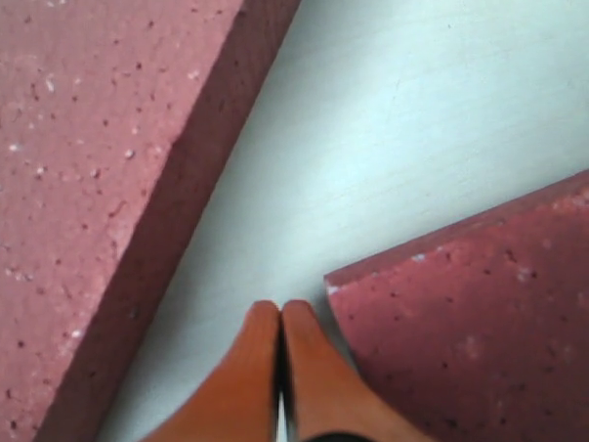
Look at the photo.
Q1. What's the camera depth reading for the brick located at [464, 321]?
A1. 9 cm

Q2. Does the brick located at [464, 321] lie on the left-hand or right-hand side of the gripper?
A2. right

